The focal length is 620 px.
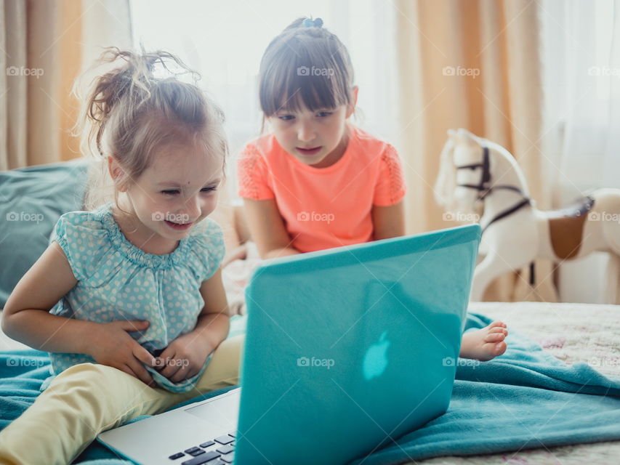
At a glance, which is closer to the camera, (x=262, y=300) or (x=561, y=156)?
(x=262, y=300)

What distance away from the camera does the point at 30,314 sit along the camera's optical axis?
0.93 meters

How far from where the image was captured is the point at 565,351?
1.11 meters

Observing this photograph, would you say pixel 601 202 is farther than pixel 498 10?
No

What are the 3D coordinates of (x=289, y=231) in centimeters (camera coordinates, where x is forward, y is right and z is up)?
(159, -5, 0)

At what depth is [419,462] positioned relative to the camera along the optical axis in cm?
74

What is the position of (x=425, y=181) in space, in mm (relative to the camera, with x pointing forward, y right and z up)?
(2356, 441, 196)

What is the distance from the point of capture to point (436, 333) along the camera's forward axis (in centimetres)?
79

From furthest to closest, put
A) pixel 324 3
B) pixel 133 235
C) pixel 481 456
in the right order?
1. pixel 324 3
2. pixel 133 235
3. pixel 481 456

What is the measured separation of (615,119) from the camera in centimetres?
215

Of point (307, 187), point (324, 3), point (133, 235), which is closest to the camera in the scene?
point (133, 235)

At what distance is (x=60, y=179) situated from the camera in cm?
168

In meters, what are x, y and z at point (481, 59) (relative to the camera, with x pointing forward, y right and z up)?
(2.30, 0.64, 0.64)

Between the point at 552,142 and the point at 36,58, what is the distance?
1824mm

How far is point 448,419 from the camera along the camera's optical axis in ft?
2.79

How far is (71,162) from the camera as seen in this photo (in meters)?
1.82

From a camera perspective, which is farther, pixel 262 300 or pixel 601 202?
pixel 601 202

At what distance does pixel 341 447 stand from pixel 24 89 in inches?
68.9

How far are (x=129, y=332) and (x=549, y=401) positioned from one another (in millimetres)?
658

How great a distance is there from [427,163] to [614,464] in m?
1.71

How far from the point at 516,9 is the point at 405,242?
5.88 ft

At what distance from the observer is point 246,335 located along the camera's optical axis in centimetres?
61

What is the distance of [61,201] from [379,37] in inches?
51.8
